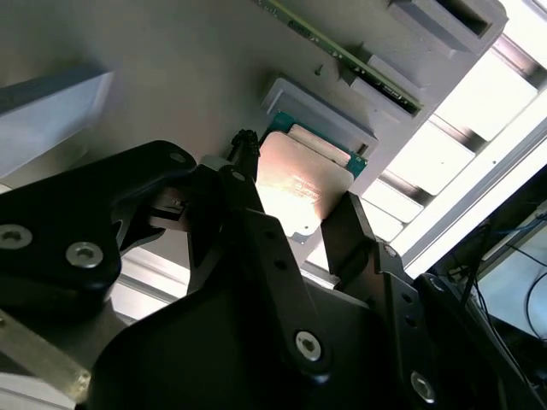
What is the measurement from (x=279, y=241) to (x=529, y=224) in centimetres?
106.0

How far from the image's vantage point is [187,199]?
0.356 ft

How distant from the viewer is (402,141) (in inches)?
6.80

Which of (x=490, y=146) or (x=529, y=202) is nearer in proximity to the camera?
(x=490, y=146)

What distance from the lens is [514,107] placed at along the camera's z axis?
16.9cm

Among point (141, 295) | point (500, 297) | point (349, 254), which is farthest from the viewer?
point (500, 297)

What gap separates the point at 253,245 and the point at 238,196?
0.085 feet

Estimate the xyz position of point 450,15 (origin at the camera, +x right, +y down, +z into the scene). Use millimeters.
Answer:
(65, -68, 123)

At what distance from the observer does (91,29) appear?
151mm

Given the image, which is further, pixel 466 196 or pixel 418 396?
pixel 466 196

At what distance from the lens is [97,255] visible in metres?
0.07

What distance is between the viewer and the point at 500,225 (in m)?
0.97

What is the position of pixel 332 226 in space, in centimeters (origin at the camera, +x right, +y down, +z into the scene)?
(2.7, 1.1, 15.2)

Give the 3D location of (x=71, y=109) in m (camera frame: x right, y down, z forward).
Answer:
(-0.086, -0.040, 0.144)

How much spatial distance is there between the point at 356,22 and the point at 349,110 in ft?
0.13

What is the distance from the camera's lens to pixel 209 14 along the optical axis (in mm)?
147

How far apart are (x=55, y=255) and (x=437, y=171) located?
18.5cm

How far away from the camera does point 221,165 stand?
125 mm

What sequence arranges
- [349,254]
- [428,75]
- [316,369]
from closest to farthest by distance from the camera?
[316,369] → [349,254] → [428,75]

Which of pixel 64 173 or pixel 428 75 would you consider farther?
pixel 428 75

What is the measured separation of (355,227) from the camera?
5.32 inches

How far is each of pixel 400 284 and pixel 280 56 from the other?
0.11 metres

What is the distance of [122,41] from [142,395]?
153 mm
